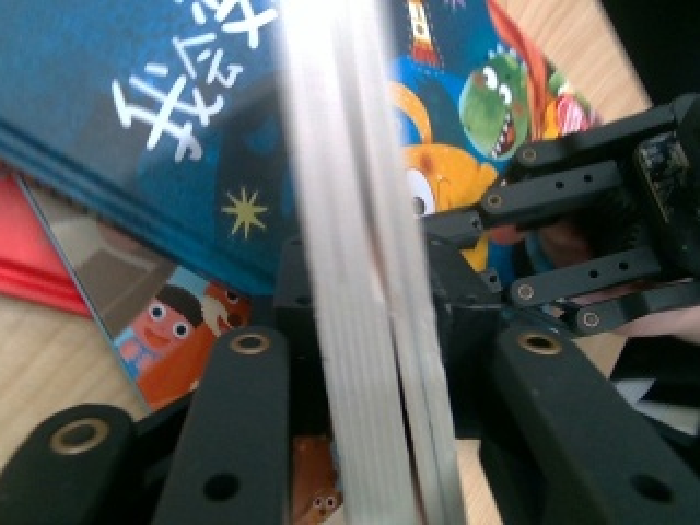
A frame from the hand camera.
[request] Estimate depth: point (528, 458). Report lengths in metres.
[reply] ~0.069 meters
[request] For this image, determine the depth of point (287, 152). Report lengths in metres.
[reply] ~0.179 meters
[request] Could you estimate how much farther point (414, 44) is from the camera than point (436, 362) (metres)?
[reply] ~0.158 meters
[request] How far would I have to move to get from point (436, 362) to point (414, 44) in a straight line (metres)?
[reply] ~0.198 meters
